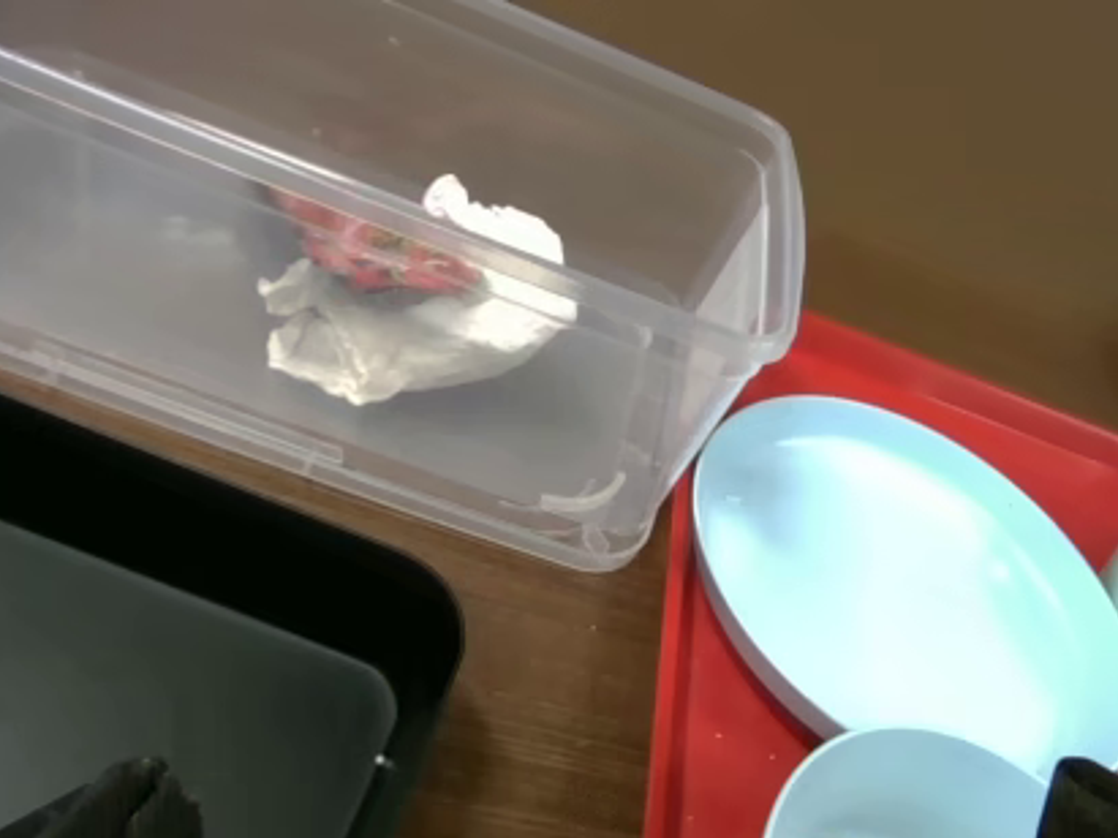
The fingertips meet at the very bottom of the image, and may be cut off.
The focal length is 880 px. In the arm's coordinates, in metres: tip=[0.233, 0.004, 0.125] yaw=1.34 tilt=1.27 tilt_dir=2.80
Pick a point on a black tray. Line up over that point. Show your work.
Black tray: at (20, 678)
Where the gripper would land: below the image
Offset right in the image ≈ -0.108 m
Offset up in the image ≈ 0.077 m
Image right, in the arm's axes = (cos(yaw), sin(yaw)) = (cos(1.34), sin(1.34)) = (0.229, 0.973)
Image up, in the arm's axes = (-sin(yaw), cos(yaw)) = (-0.973, 0.229)
Move = offset right · image right + offset up · image up = -0.108 · (0.229, 0.973) + 0.077 · (-0.973, 0.229) = (-0.100, -0.087) m
Goal = tip + move = (0.233, 0.004) + (-0.100, -0.087) = (0.133, -0.083) m
Distance to move = √((-0.100)² + (-0.087)²) = 0.133 m
Lined up already (within 0.02 m)? 0.133 ≥ 0.02, so no
